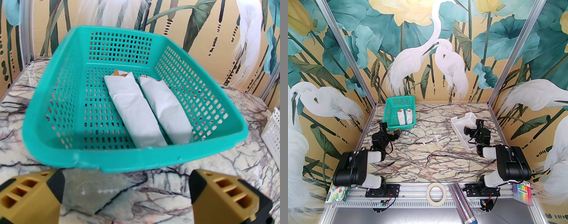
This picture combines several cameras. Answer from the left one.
<question>Required end-effector translation to the green basket at (131,159), in millimeters?</question>
<answer>Right 8 mm / up 11 mm / forward 5 mm</answer>
<question>fingertips to the utensils at (116,72), full move in tool frame pls
Report lengths in millimeters.</question>
<answer>Left 8 mm / up 6 mm / forward 257 mm</answer>
<question>If the gripper were to line up with the paper napkin at (135,111), would it shift left or right?</question>
<answer>Right</answer>
<question>Depth reading at the paper napkin at (135,111), in millimeters?</question>
<answer>233 mm</answer>
